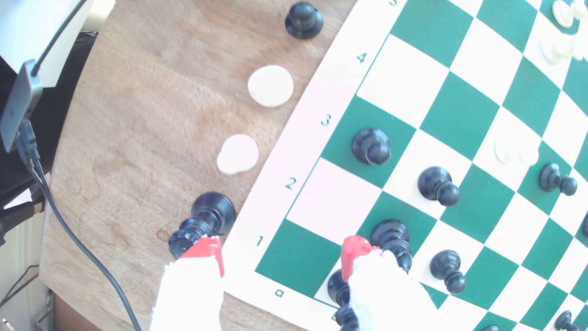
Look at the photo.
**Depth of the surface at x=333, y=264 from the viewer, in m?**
0.200

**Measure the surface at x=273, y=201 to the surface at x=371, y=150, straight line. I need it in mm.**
56

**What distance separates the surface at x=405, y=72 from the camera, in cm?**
17.9

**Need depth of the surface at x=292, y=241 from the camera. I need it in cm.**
19.8

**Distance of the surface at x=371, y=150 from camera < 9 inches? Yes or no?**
Yes

